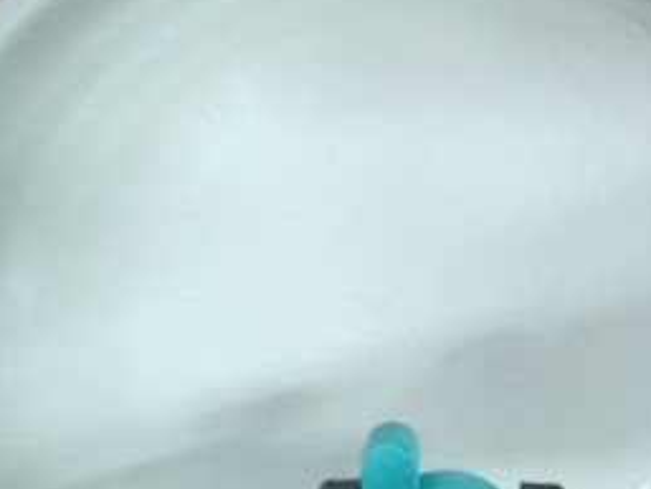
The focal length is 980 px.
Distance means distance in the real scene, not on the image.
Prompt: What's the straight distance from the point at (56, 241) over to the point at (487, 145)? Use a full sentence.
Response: The vector from the point at (56, 241) to the point at (487, 145) has a length of 3.1 inches.

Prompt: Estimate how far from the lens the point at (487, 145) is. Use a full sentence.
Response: The point at (487, 145) sits 7.1 inches from the camera.

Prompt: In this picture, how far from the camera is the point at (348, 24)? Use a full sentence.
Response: The estimated depth of the point at (348, 24) from the camera is 6.8 inches.

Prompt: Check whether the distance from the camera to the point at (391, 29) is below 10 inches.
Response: Yes

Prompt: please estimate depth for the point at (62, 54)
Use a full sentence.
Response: The photo places the point at (62, 54) at a depth of 6.6 inches.

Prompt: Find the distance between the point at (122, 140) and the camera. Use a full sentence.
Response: Relative to the camera, the point at (122, 140) sits at a depth of 7.1 inches.

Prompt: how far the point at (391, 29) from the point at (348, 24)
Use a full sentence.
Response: A straight line from the point at (391, 29) to the point at (348, 24) would be 0.3 inches long.

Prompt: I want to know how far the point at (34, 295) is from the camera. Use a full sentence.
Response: The range from the camera to the point at (34, 295) is 7.4 inches.

